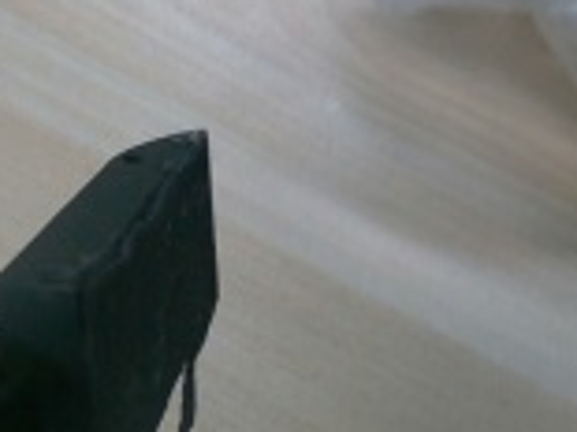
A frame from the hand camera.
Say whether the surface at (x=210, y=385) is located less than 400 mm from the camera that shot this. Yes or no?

yes

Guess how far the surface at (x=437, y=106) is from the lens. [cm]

That's 18.2 cm.

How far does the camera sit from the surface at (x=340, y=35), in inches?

It's about 7.6 in away.

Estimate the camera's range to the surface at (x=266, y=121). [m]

About 0.186 m from the camera.

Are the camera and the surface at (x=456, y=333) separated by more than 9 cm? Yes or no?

yes

